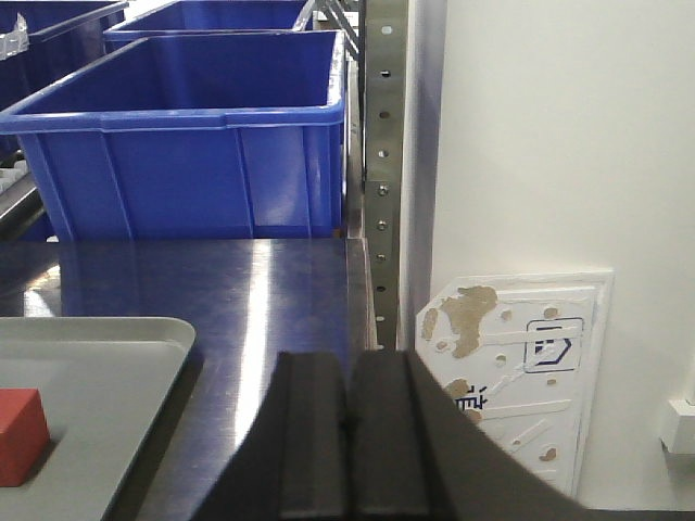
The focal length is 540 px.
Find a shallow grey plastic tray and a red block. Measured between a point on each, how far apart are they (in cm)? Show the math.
Shallow grey plastic tray: pixel (104, 373), depth ≈ 36.3 cm
Red block: pixel (23, 420), depth ≈ 27.8 cm
Difference in the image plane ≈ 0.5 cm
Depth difference = 36.3 - 27.8 = 8.5 cm
Distance = √(difference in the image plane² + depth difference²) = √(0.5² + 8.5²) = 8.5 cm
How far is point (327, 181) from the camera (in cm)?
57.6
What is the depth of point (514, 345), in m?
0.878
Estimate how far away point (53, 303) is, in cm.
47.0
